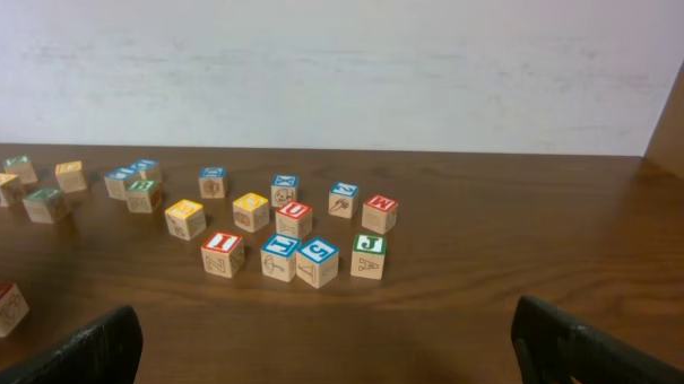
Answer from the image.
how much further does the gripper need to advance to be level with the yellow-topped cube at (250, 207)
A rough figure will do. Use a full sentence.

Ignoring sideways offset, the yellow-topped cube at (250, 207) is ahead of the fingertips along the approach axis by 29 cm.

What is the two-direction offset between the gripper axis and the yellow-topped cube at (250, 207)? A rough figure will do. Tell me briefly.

Move 8 cm left and 10 cm down.

